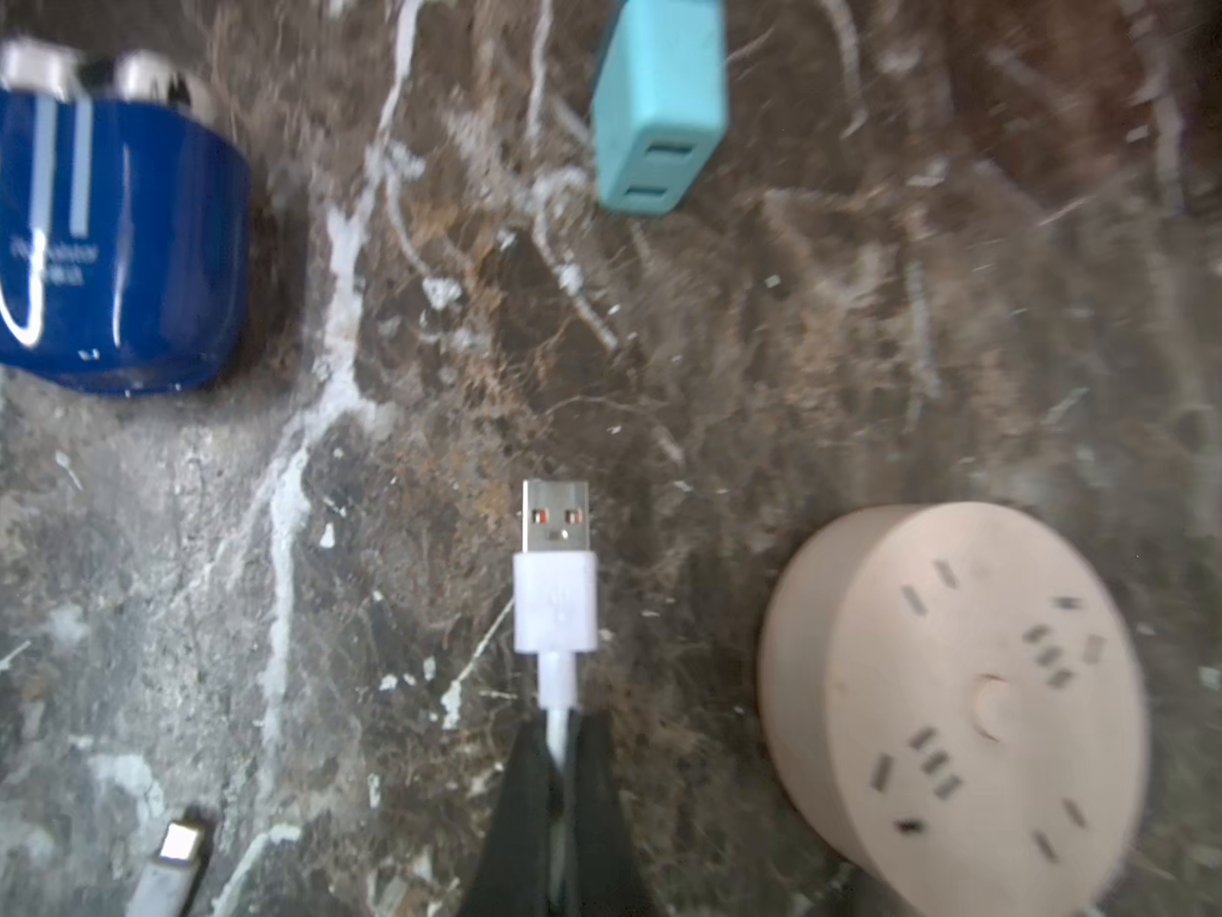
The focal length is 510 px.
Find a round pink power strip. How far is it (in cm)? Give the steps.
Pixel: (952, 682)
Edge pixels: (761, 709), (1145, 709)
Span in pixels = 1145 - 761 = 384 px
True span ≈ 10.6 cm
Depth = focal length × true span / span in pixels = 510 × 10.6 / 384 = 14.1 cm
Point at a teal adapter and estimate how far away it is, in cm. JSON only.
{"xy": [661, 55], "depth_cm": 12.9}
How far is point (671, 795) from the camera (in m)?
0.143
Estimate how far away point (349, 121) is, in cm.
15.3
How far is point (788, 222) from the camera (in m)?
0.178
